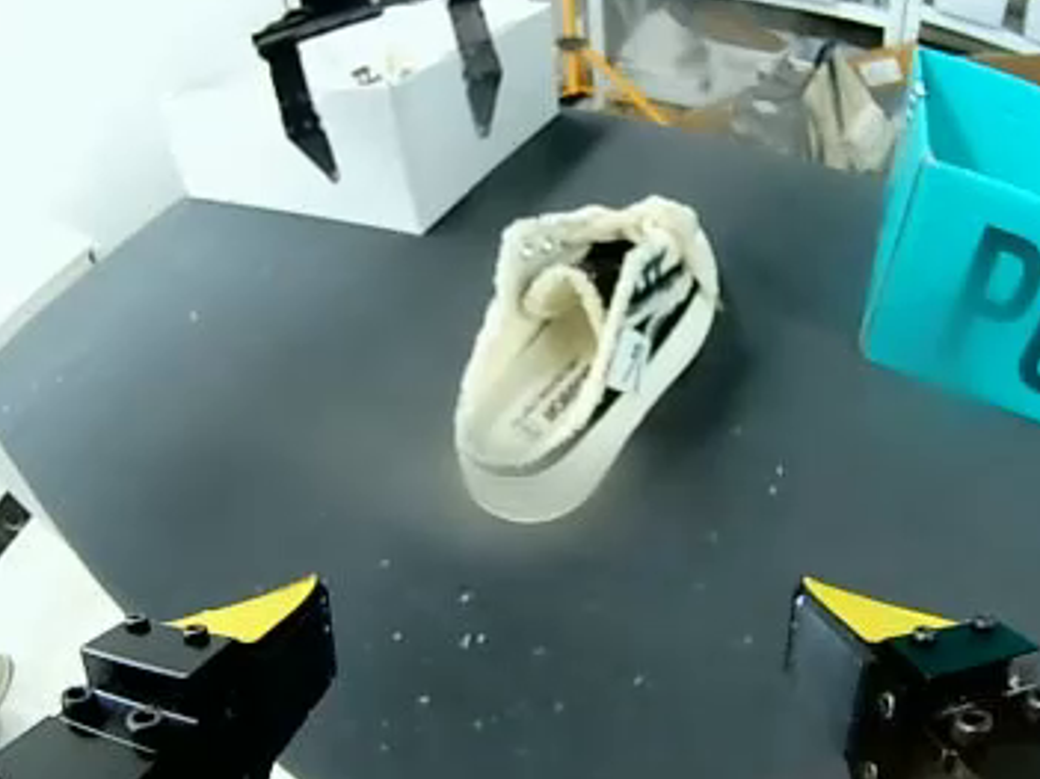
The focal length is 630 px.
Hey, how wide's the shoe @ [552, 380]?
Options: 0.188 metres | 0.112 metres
0.112 metres
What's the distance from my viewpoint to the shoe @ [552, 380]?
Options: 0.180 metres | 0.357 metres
0.357 metres
